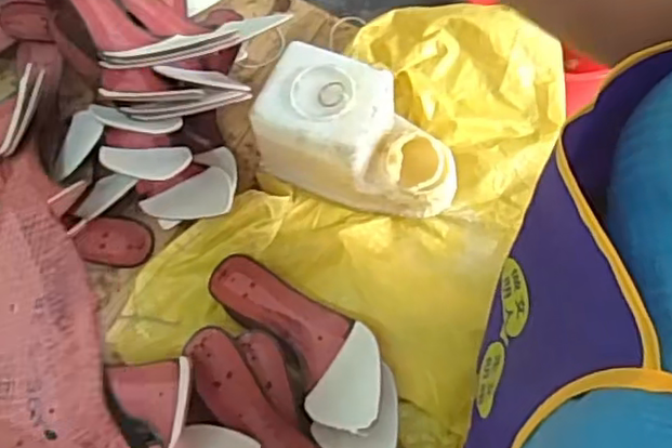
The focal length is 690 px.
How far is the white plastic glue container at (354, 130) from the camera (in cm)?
70.5
